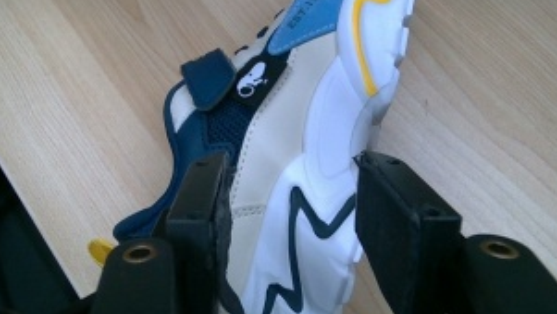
### I want the one farther from the camera, the spot at 537,120 or the spot at 348,102.
the spot at 537,120

### Please report how much more distance separates the camera from the spot at 32,276 than from the spot at 504,89. Give it in millimetres.
44 mm

### From the camera, how far is the spot at 274,124 in millimetres?
155 mm

### Could you estimate how far the spot at 84,268 is from the camera in millimetres?
215 mm

### What's the range from the camera to the spot at 282,307 in millimetres?
141 mm

